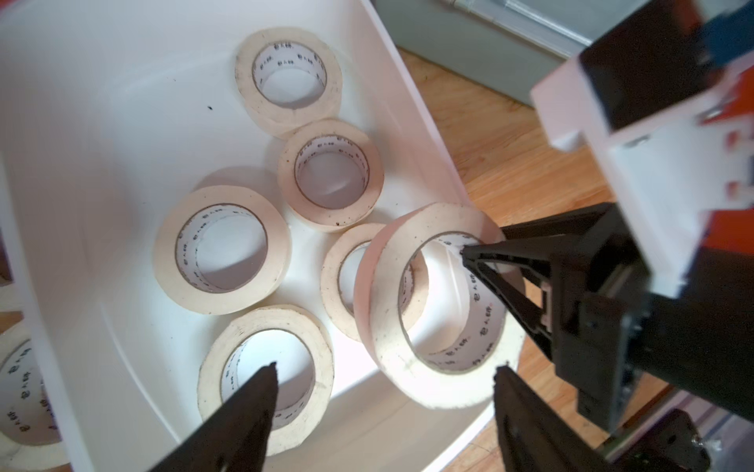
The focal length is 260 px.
Question: Which way, right or left, should the robot turn its wrist to bring the white storage box located at column 116, row 74 to the middle of the picture?
Answer: Left

Question: If this image were displayed normally, would the part of the white storage box located at column 116, row 74 show up on the right or left half?
Answer: Left

